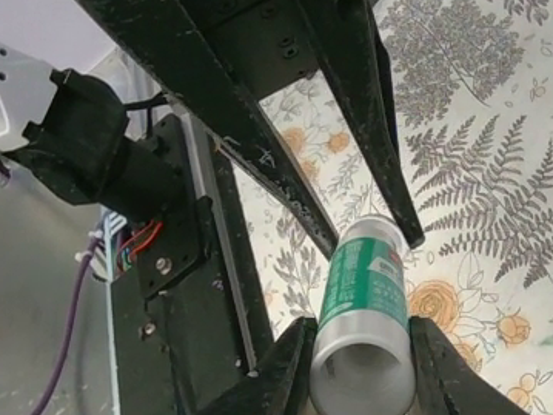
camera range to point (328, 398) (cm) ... 12
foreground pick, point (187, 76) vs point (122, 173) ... point (187, 76)
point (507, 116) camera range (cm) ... 43
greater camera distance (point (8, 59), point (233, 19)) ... point (8, 59)
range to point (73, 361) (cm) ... 62
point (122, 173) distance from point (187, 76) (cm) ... 40
